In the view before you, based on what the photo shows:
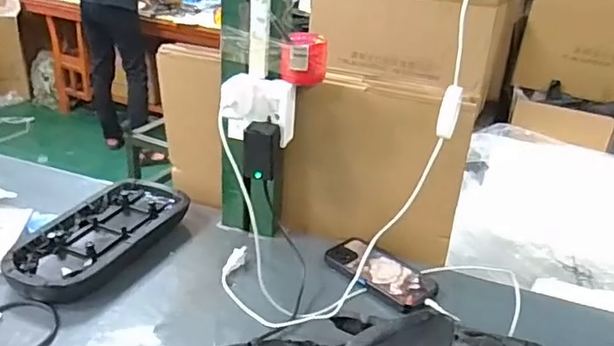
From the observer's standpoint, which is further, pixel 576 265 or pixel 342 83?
pixel 576 265

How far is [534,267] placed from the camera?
202.1cm

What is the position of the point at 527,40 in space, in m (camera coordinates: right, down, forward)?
(1.049, -0.628, 2.566)

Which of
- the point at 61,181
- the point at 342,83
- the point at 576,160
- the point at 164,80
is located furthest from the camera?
the point at 576,160

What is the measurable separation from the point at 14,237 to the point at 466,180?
1903mm

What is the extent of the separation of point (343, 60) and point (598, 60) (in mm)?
1175

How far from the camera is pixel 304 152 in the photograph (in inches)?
33.67

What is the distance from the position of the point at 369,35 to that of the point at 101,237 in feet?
6.102

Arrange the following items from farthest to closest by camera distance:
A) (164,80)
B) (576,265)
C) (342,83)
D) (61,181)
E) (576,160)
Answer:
(576,160) > (576,265) > (61,181) > (164,80) > (342,83)

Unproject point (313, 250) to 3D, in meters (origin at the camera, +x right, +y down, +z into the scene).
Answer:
(0.010, 0.124, 0.873)

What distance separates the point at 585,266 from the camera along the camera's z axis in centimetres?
192.6

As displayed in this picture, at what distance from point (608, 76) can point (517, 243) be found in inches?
41.13

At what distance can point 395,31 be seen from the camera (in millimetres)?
2397

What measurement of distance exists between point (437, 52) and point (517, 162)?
1.921 feet

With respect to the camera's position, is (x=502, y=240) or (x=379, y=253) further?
(x=502, y=240)

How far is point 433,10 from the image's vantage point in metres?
2.280

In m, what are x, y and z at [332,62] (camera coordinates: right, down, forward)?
(0.123, -0.525, 2.583)

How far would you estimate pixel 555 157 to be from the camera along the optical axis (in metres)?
2.325

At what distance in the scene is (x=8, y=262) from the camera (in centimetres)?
73.6

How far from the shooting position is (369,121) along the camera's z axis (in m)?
0.792

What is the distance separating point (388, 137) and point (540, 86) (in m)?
2.098

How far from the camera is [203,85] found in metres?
0.969

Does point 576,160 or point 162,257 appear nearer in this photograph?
point 162,257
